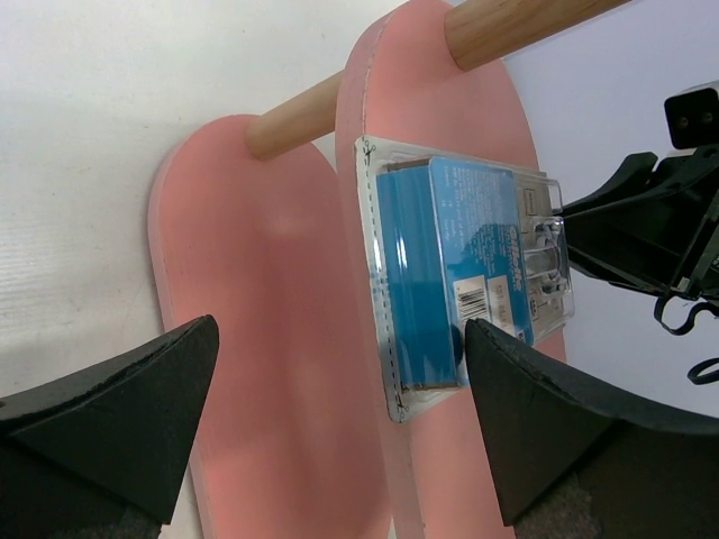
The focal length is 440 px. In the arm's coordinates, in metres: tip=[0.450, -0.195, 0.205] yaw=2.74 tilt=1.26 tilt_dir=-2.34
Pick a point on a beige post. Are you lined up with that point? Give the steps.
Beige post: at (485, 30)
Going straight down, the gripper lands at: (127, 341)
Offset right in the image ≈ 0.059 m
Offset up in the image ≈ 0.136 m
Image right, in the arm's axes = (cos(yaw), sin(yaw)) = (cos(2.74), sin(2.74)) = (-0.920, 0.391)
Image up, in the arm's axes = (-sin(yaw), cos(yaw)) = (-0.391, -0.920)
Move = offset right × image right + offset up × image up = 0.059 × (-0.920, 0.391) + 0.136 × (-0.391, -0.920) = (-0.107, -0.102) m
Target = tip + move = (0.450, -0.195) + (-0.107, -0.102) = (0.343, -0.297) m
Distance to move = √((-0.107)² + (-0.102)²) = 0.148 m
Lined up (within 0.02 m)? 0.148 ≥ 0.02, so no
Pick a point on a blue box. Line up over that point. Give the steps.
Blue box: at (447, 210)
Going straight down, the gripper lands at: (127, 341)
Offset right in the image ≈ 0.022 m
Offset up in the image ≈ 0.040 m
Image right, in the arm's axes = (cos(yaw), sin(yaw)) = (cos(2.74), sin(2.74)) = (-0.920, 0.391)
Image up, in the arm's axes = (-sin(yaw), cos(yaw)) = (-0.391, -0.920)
Move = offset right × image right + offset up × image up = 0.022 × (-0.920, 0.391) + 0.040 × (-0.391, -0.920) = (-0.036, -0.028) m
Target = tip + move = (0.450, -0.195) + (-0.036, -0.028) = (0.414, -0.223) m
Distance to move = √((-0.036)² + (-0.028)²) = 0.046 m
Lined up before the move (within 0.02 m)? 0.046 ≥ 0.02, so no
